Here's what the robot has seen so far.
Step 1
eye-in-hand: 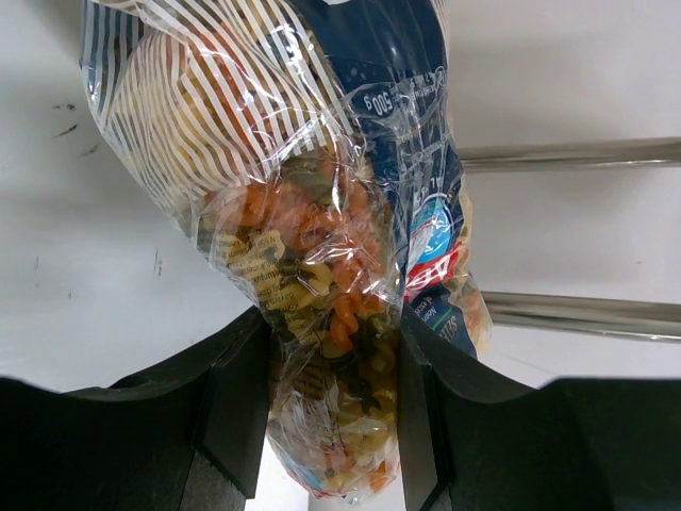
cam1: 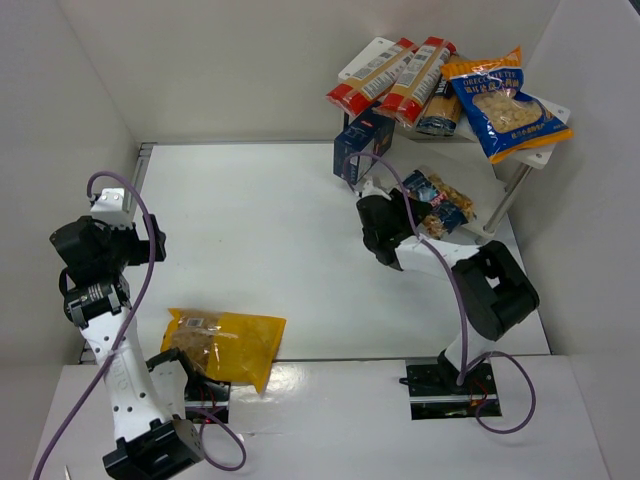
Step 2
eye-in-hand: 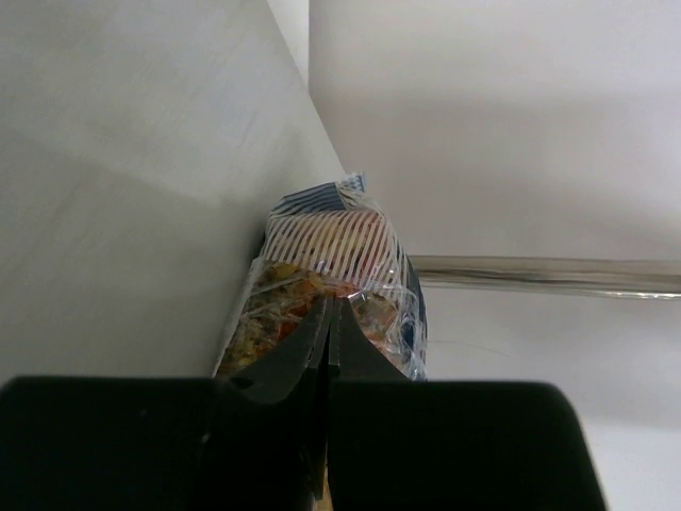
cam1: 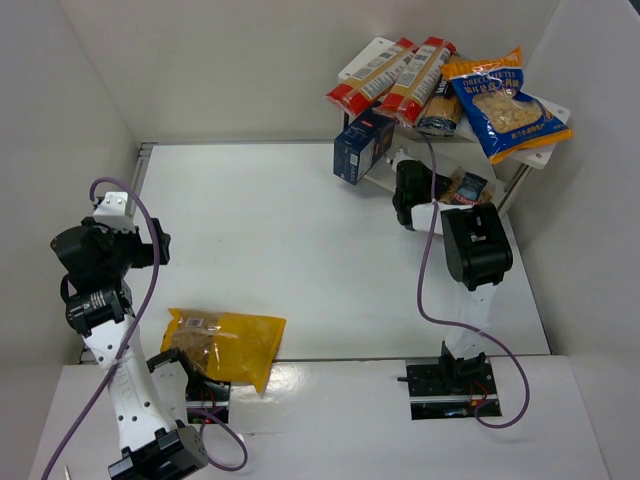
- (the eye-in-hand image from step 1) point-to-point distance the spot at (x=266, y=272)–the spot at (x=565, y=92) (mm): 431
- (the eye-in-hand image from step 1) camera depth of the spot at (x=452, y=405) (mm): 61
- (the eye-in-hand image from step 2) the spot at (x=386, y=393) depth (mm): 33
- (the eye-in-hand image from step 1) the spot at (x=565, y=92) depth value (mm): 422
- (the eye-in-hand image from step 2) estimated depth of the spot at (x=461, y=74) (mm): 356
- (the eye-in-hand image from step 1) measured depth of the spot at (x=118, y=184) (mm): 229
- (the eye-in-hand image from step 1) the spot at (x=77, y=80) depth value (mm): 206
